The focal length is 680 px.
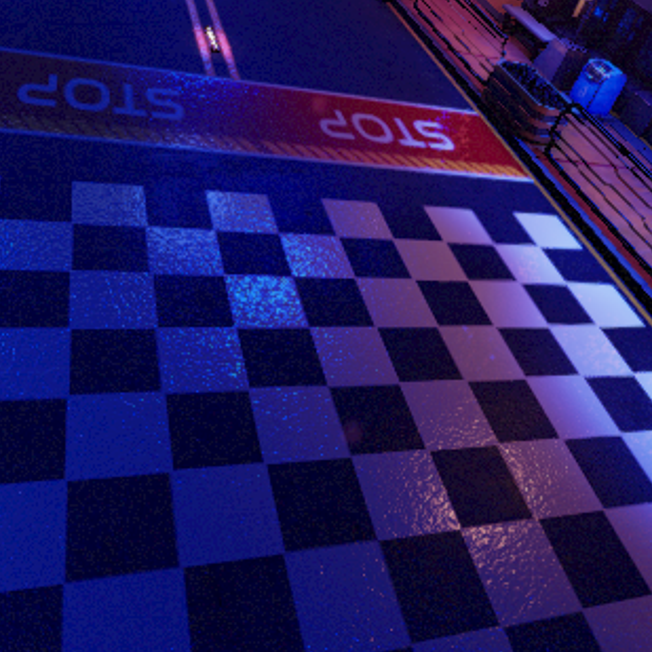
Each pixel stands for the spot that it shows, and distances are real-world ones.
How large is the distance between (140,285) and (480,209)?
6.19 m

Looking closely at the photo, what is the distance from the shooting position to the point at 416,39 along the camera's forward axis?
17.0m

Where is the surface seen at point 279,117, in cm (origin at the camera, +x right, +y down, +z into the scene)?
(-84, -386, 1196)

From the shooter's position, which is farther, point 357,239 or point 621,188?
point 621,188

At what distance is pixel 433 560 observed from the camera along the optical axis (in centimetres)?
666

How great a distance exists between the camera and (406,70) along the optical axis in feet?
49.9

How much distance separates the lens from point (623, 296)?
35.5 feet

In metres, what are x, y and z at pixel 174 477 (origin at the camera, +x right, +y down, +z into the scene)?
(-1.40, 1.36, 6.50)

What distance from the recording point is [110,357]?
7246 millimetres

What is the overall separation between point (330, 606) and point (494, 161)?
9558 mm

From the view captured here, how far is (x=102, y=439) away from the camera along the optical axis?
6569 mm

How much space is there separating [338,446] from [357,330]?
1.80 meters

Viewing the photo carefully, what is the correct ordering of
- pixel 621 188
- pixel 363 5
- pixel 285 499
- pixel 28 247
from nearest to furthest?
1. pixel 285 499
2. pixel 28 247
3. pixel 621 188
4. pixel 363 5

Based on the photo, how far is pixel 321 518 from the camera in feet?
21.8

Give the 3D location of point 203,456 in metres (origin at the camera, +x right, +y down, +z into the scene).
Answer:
(-1.17, 1.21, 6.74)

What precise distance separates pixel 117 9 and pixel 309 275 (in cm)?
837

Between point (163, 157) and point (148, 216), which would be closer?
point (148, 216)

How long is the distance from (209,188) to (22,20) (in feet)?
18.8

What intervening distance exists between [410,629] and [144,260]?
506 cm

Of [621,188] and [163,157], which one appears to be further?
[621,188]

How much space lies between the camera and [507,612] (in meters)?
6.50

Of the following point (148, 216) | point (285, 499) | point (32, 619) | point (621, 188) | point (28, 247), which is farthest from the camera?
point (621, 188)

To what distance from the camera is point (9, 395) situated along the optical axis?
662 centimetres
